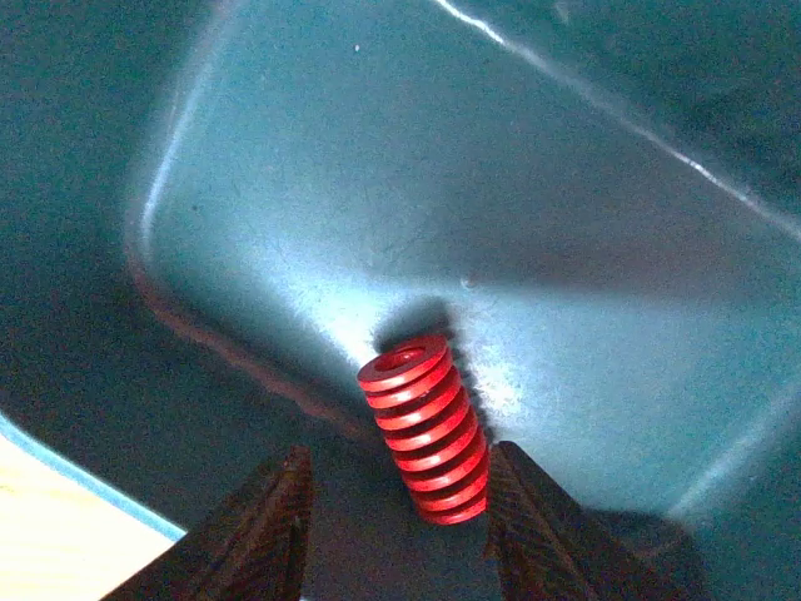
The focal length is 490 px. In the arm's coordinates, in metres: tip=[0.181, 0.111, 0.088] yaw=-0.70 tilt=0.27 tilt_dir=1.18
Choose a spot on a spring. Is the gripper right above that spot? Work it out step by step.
Spring: at (416, 393)
Where the gripper would land: (416, 379)
Gap right in the picture ≈ 0.001 m
Gap up in the picture ≈ -0.004 m
Picture right, in the arm's axes = (cos(yaw), sin(yaw)) = (cos(-0.70), sin(-0.70)) = (0.765, -0.644)
Picture up, in the arm's axes = (-sin(yaw), cos(yaw)) = (0.644, 0.765)
Move = gap right × picture right + gap up × picture up = 0.001 × (0.765, -0.644) + (-0.004) × (0.644, 0.765) = (-0.002, -0.004) m
Target = tip + move = (0.181, 0.111) + (-0.002, -0.004) = (0.179, 0.107) m
Length of the move = √((-0.002)² + (-0.004)²) = 0.004 m
Lined up (within 0.02 m)? 0.004 < 0.02, so yes
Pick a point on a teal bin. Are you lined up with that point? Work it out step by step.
Teal bin: at (257, 193)
Where the gripper would land: (416, 379)
Gap right in the picture ≈ -0.053 m
Gap up in the picture ≈ 0.052 m
Picture right, in the arm's axes = (cos(yaw), sin(yaw)) = (cos(-0.70), sin(-0.70)) = (0.765, -0.644)
Picture up, in the arm's axes = (-sin(yaw), cos(yaw)) = (0.644, 0.765)
Move = gap right × picture right + gap up × picture up = -0.053 × (0.765, -0.644) + 0.052 × (0.644, 0.765) = (-0.007, 0.074) m
Target = tip + move = (0.181, 0.111) + (-0.007, 0.074) = (0.174, 0.185) m
Length of the move = √((-0.007)² + 0.074²) = 0.074 m
Lined up (within 0.02 m)? 0.074 ≥ 0.02, so no
